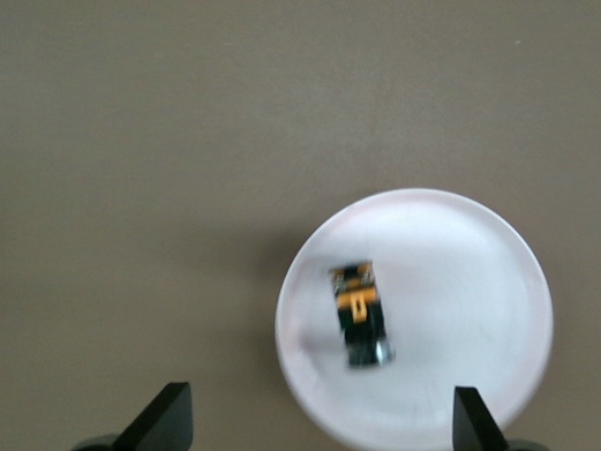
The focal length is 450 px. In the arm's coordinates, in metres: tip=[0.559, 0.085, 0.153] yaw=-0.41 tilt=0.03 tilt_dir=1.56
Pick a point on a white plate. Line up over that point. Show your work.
White plate: pixel (461, 285)
Spot straight below the gripper: (338, 317)
Offset right in the image ≈ 0.083 m
Offset up in the image ≈ 0.011 m
Image right, in the arm's axes = (cos(yaw), sin(yaw)) = (cos(-0.41), sin(-0.41)) = (0.917, -0.399)
Image up, in the arm's axes = (-sin(yaw), cos(yaw)) = (0.399, 0.917)
Move = offset right * image right + offset up * image up = 0.083 * (0.917, -0.399) + 0.011 * (0.399, 0.917) = (0.081, -0.023) m
New position = tip + move = (0.559, 0.085) + (0.081, -0.023) = (0.640, 0.062) m
Distance to move = sqrt(0.081^2 + (-0.023)^2) = 0.084 m
Lined up before the move (within 0.02 m)? 0.084 >= 0.02, so no
